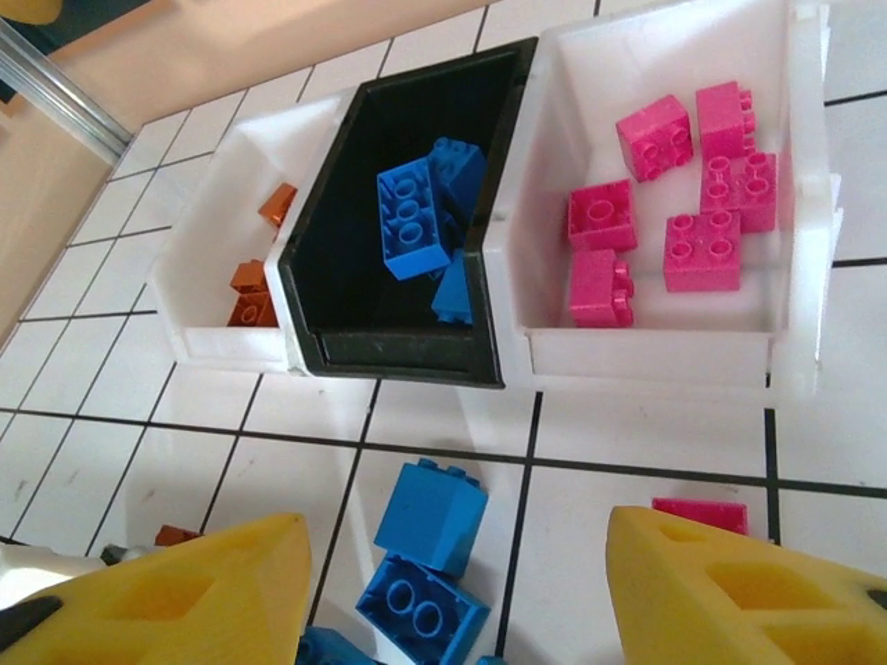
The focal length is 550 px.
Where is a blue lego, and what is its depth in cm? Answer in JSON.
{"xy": [433, 516], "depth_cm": 23.3}
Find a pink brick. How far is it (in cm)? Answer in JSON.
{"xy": [700, 262], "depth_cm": 24.5}
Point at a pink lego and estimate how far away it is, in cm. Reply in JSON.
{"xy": [654, 135], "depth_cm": 27.9}
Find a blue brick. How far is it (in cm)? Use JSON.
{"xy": [420, 610], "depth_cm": 22.6}
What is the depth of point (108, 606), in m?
0.06
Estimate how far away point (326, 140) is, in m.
0.33
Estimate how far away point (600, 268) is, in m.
0.25
